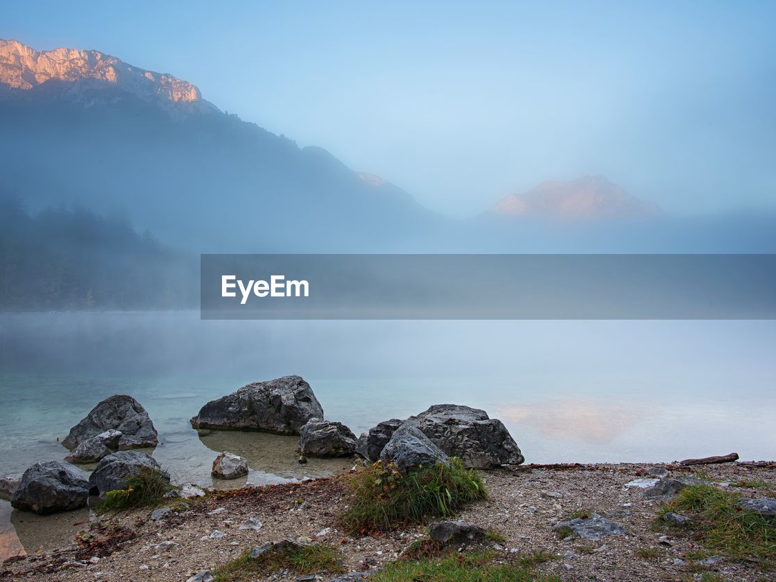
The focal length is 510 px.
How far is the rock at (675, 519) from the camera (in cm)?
564.6
